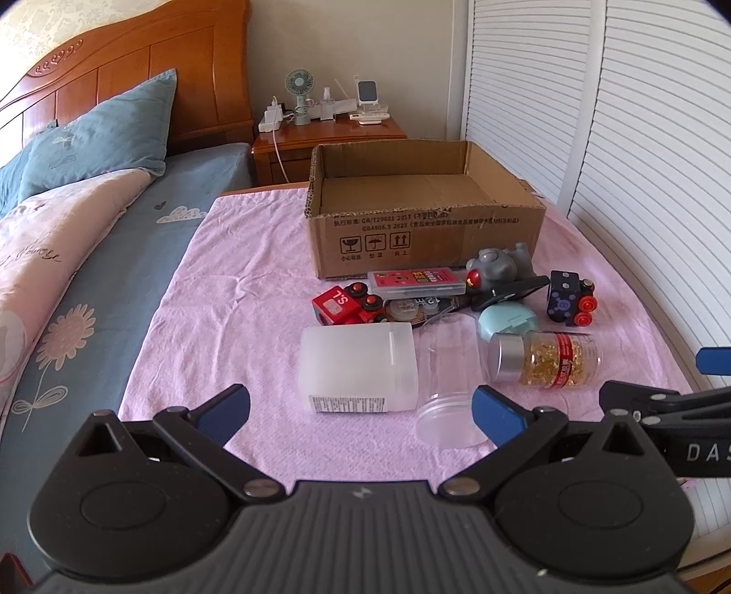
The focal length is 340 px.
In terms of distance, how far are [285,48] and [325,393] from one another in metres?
1.30

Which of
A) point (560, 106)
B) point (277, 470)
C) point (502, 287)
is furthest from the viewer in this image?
point (560, 106)

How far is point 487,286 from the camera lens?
291 millimetres

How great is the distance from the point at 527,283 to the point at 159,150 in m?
1.05

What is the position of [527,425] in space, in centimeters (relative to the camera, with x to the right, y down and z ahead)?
(5.1, 3.6, 9.1)

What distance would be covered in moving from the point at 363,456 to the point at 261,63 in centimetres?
133.6

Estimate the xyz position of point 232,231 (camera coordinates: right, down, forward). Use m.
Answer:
(-0.174, -0.103, 0.437)

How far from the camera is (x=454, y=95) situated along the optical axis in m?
1.17

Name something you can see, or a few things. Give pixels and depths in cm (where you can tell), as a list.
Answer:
- frosted white container (359,366): 22.4 cm
- clear jar (450,379)

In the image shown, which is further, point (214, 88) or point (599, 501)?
point (214, 88)

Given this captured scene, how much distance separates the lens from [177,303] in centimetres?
33.8

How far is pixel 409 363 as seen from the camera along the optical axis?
0.23 meters

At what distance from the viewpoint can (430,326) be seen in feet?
0.99

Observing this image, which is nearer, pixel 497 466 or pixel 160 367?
pixel 497 466

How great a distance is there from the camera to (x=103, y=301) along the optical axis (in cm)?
46.5

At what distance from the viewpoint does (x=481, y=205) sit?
304mm

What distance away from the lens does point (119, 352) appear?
0.39 metres

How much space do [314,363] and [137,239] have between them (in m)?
0.61
